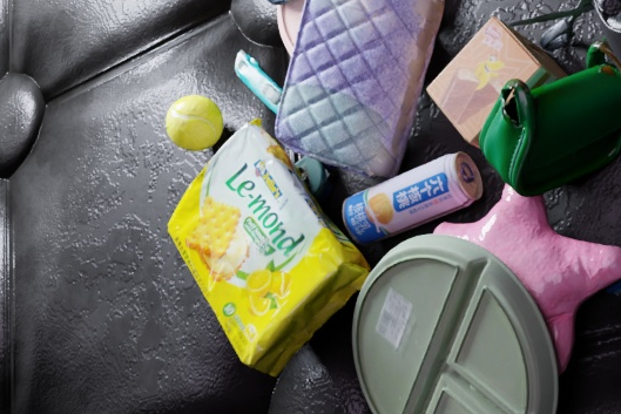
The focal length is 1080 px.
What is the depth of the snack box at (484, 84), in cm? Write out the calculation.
Endpoints: (448, 119), (538, 47)
Actual span: about 10.7 cm
Span in the image = sqrt((538 - 448)^2 + (119 - 47)^2) = 115 px
Depth = focal length * actual span / span in the image = 1080 * 10.7 / 115 = 100.5 cm
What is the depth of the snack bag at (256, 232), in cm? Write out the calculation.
Endpoints: (204, 167), (321, 327)
Actual span: about 20.4 cm
Span in the image = sqrt((321 - 204)^2 + (327 - 167)^2) = 198 px
Depth = focal length * actual span / span in the image = 1080 * 20.4 / 198 = 111.3 cm
